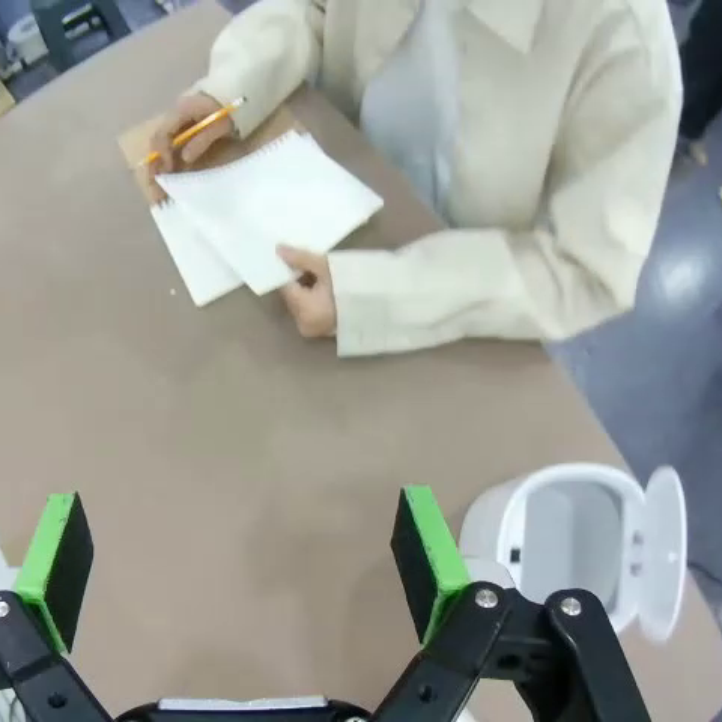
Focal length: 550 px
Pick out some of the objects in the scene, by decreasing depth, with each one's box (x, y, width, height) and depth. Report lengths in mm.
1. white trash bin: [8, 14, 40, 51]; 1802 mm
2. brown clipboard: [117, 107, 187, 98]; 637 mm
3. white trash bin: [459, 463, 228, 181]; 422 mm

